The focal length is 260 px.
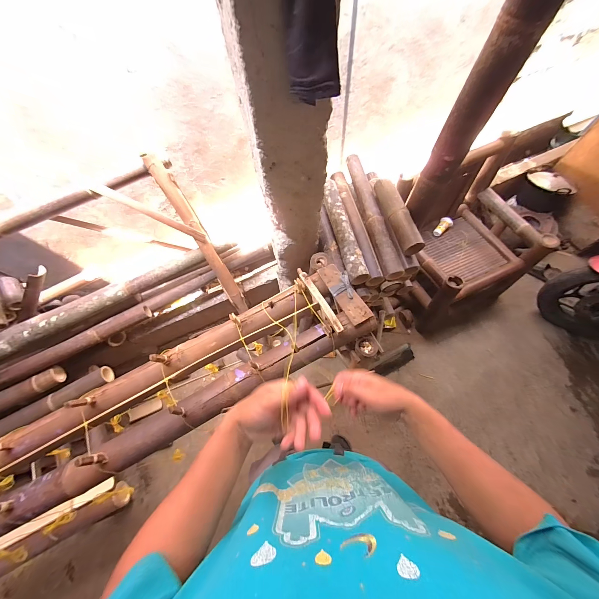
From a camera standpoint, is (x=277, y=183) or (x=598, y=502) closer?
(x=277, y=183)

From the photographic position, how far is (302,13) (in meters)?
0.38

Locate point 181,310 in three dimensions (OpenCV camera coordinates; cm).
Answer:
(-62.2, 5.9, 135.8)

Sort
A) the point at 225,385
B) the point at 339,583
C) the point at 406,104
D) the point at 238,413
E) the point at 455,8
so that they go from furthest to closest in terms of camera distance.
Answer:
the point at 406,104
the point at 455,8
the point at 225,385
the point at 238,413
the point at 339,583

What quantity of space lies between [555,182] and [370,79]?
1.30m

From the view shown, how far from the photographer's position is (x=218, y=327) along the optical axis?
0.66 meters

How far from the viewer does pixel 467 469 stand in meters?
0.37

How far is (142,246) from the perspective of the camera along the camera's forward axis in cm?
153.2

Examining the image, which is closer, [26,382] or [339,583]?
[339,583]

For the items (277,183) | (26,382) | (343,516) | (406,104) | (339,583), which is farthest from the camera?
(406,104)

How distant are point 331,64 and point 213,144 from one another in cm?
96.6

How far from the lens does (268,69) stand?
0.46m

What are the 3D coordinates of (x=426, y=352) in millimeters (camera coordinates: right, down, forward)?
(762, 316, 1552)

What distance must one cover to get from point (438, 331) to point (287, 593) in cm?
160.0

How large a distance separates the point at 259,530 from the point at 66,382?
1.32 m

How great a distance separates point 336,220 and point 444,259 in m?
0.86

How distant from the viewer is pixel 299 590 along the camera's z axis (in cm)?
20.6

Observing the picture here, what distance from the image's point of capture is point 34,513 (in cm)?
53.8

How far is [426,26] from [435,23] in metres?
0.04

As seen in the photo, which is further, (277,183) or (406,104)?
(406,104)

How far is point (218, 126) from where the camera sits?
113.3 centimetres

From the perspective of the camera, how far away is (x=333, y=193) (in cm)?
100.4

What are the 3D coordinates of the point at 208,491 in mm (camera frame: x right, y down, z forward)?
(-121, 255, 343)
